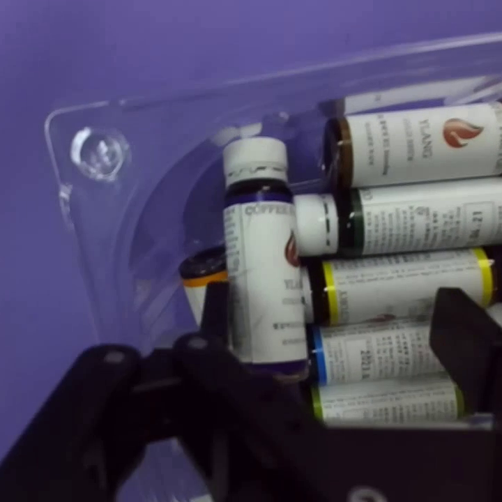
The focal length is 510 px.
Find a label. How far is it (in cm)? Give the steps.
Location: (436, 143)
Edges: (428, 109), (434, 179)
Span in the image = sqrt((434 - 428)**2 + (179 - 109)**2) = 70 px
Real span ~ 2.2 cm
Depth = focal length * real span / span in the image = 510 * 2.2 / 70 = 16.0 cm
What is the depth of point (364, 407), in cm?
19.0
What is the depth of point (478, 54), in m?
0.173
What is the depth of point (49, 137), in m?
0.181
